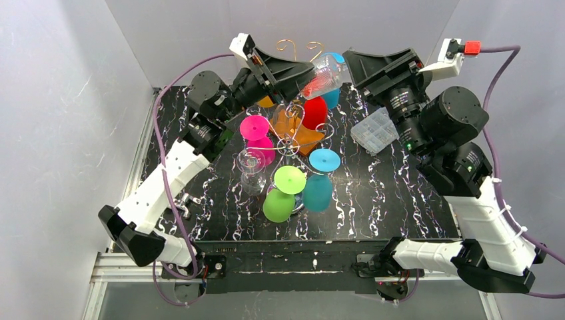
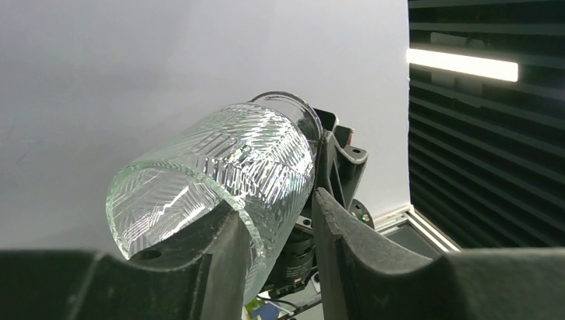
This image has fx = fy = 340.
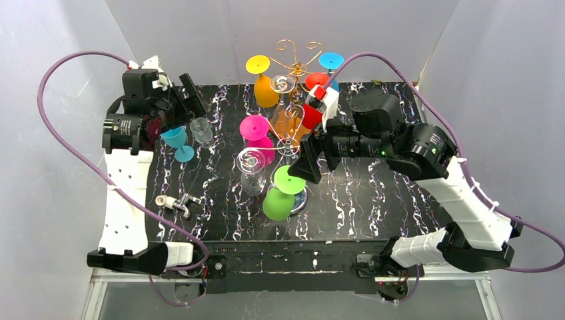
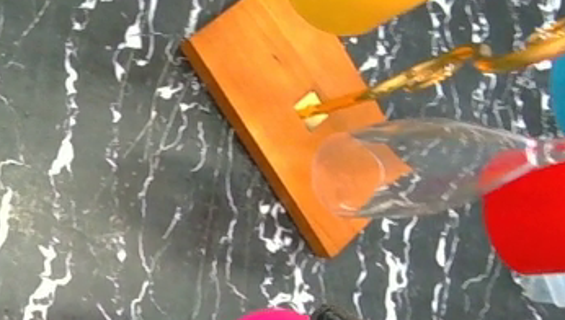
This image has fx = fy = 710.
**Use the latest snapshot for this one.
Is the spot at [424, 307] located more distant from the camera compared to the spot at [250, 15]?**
yes

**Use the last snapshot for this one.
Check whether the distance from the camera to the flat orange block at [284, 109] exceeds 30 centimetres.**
yes

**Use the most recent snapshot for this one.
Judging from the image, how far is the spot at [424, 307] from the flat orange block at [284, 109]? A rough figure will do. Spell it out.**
twenty-three centimetres

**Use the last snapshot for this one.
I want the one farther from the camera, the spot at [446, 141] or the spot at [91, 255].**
the spot at [91, 255]

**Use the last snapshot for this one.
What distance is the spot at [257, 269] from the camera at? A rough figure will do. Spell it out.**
fifty-eight centimetres

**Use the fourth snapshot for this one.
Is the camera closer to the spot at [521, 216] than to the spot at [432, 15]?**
yes

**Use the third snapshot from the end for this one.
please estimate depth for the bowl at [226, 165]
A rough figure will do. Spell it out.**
eleven centimetres

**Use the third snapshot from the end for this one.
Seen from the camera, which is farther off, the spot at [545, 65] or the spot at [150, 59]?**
the spot at [545, 65]

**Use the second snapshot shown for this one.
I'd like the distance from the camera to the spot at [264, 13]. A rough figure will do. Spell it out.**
fifty-nine centimetres

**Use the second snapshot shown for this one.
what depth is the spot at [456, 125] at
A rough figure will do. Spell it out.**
two hundred fifty-three centimetres

